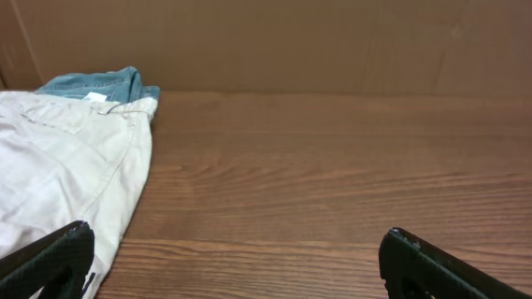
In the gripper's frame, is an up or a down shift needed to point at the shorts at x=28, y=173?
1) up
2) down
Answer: 2
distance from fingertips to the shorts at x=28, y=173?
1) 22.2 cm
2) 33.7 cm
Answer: 2
